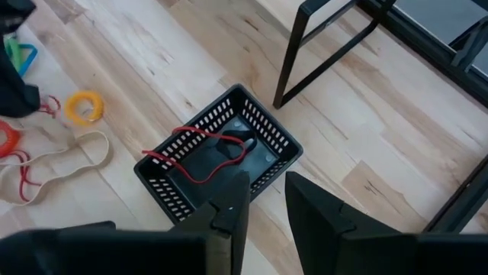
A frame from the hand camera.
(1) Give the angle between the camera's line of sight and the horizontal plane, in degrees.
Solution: 75
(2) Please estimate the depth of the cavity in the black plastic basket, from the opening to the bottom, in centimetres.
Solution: 5.2
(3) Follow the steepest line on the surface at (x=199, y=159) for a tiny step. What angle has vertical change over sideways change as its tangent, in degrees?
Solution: 1
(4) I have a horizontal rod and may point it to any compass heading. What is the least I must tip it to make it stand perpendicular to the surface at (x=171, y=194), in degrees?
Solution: 13
